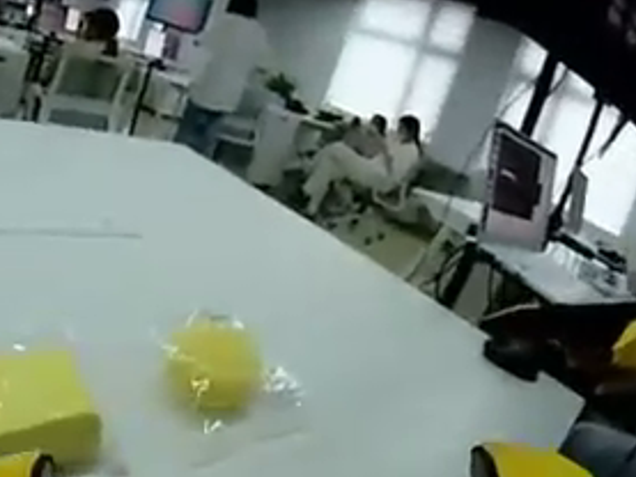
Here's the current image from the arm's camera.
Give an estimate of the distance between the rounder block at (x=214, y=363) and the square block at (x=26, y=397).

161 mm

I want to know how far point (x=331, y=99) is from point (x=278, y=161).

1674 mm

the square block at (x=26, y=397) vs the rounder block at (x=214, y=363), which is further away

The rounder block

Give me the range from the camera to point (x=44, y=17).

2840 mm

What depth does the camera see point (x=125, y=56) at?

2654 mm

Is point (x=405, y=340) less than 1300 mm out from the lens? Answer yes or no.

Yes

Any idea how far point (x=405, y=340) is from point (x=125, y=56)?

2690 mm

